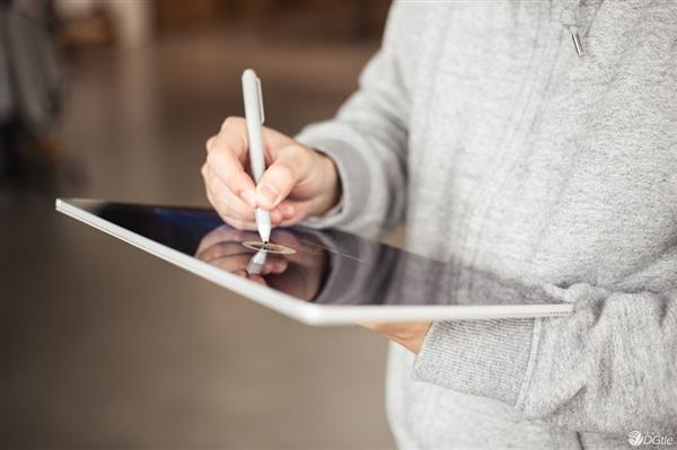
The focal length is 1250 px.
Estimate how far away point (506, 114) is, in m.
0.971
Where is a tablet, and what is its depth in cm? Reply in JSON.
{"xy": [314, 271], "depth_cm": 81.5}
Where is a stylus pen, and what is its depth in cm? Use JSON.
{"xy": [256, 143], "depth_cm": 91.7}
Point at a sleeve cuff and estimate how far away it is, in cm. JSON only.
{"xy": [478, 356], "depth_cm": 84.6}
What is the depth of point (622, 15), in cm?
90.2
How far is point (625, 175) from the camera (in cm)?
88.8
